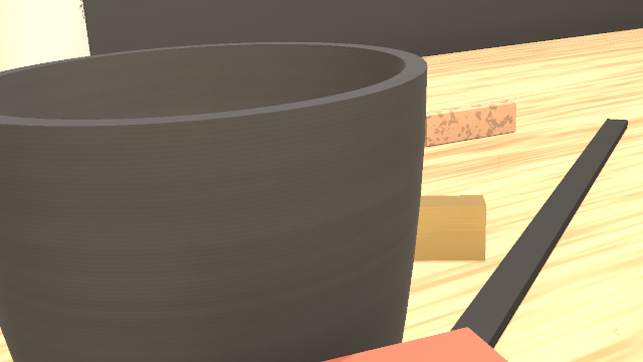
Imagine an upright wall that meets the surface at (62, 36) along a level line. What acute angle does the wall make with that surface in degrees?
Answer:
around 0 deg
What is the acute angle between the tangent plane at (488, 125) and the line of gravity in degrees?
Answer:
around 0 deg
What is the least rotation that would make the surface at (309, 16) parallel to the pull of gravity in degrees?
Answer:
around 0 deg
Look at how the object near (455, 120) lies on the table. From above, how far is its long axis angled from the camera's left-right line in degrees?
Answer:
around 23 deg
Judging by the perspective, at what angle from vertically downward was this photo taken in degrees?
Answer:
around 73 deg
